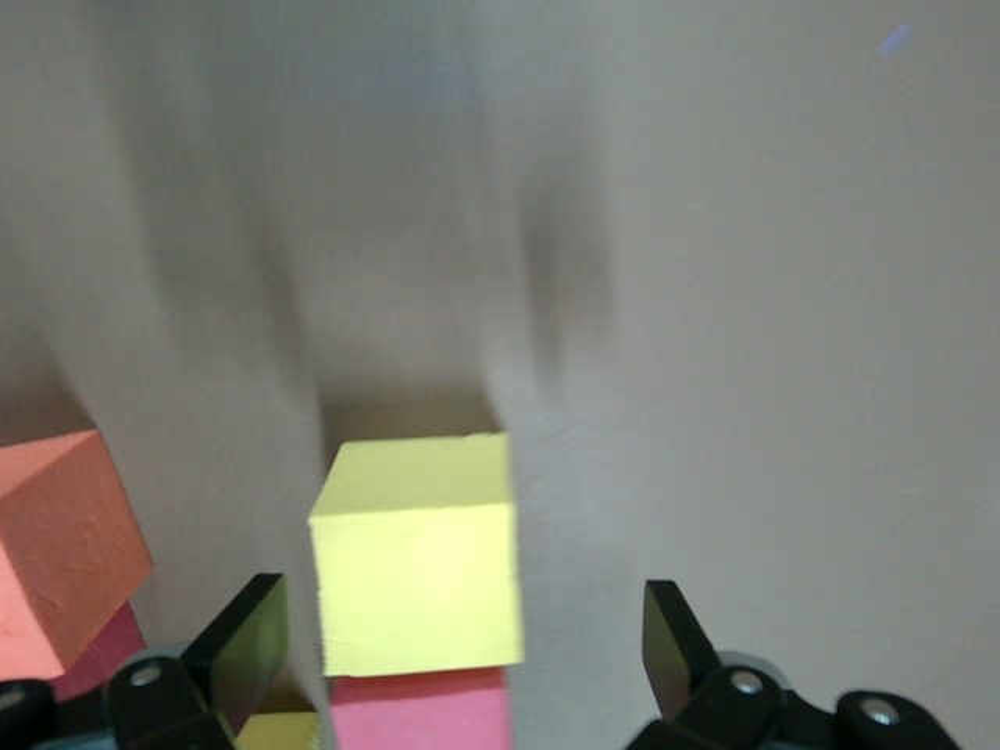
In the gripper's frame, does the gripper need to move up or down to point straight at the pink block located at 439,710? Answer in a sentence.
In the gripper frame, pointing straight at the pink block located at 439,710 requires the gripper to move down.
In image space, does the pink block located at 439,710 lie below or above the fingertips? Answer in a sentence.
The pink block located at 439,710 appears below the fingertips in the picture.
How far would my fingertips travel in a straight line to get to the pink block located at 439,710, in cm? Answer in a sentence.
Distance from the claw tips to the pink block located at 439,710 is estimated at 5.7cm.
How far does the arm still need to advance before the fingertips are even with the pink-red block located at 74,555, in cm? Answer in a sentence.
Measured along the approach axis, the fingertips are short of the pink-red block located at 74,555 by 4.1cm.
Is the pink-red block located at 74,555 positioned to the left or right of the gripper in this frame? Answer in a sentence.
Relative to the gripper, the pink-red block located at 74,555 is on the left.
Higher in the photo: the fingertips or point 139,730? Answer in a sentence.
In the photo, the fingertips appear higher than point 139,730.
